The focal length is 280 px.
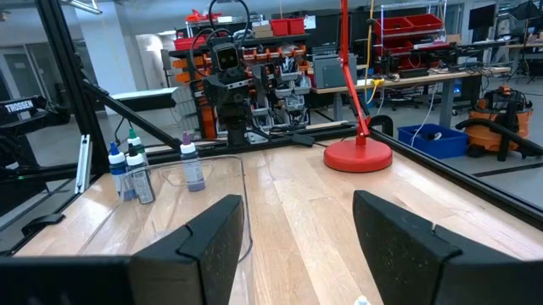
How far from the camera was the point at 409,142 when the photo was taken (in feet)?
8.712

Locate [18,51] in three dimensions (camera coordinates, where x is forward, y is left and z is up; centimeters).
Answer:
(375.5, 352.5, 143.1)

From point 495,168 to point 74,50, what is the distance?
2.797m

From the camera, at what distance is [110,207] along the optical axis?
52.8cm

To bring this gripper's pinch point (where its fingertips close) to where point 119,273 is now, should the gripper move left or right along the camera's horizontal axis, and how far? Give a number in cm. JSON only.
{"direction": "left", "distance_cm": 3.0}

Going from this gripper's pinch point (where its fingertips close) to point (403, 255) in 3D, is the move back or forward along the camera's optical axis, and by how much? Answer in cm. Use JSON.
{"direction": "back", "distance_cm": 3.7}

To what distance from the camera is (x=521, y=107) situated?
7.373 ft

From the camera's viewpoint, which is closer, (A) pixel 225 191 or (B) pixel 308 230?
(B) pixel 308 230

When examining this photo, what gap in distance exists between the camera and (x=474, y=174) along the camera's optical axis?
2.159 meters

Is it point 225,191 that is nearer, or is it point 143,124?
point 225,191

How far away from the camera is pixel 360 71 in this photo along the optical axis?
9.875 ft

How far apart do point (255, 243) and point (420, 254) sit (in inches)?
13.12

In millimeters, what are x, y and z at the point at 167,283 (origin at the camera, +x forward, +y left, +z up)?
(44, 17, -21)

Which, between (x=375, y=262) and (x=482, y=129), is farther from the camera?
(x=482, y=129)

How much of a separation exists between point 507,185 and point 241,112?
7.199 ft

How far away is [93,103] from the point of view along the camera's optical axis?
26.88 inches

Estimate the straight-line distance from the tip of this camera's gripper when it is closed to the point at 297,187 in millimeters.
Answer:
416

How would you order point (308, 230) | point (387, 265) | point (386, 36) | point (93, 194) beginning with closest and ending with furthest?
point (387, 265) < point (308, 230) < point (93, 194) < point (386, 36)

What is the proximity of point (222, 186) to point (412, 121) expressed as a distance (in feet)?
11.559

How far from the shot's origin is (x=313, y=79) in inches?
91.70

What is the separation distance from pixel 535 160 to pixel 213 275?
3.111m

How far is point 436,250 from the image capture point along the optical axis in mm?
60

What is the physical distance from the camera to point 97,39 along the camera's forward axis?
4.299m

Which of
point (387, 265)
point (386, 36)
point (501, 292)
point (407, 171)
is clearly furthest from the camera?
point (386, 36)

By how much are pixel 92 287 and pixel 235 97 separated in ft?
1.882

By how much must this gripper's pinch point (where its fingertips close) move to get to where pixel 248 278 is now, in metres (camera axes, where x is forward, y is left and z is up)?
(0.206, 0.039, -0.125)

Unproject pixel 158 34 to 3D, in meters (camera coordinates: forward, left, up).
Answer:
(4.418, 1.863, 1.958)
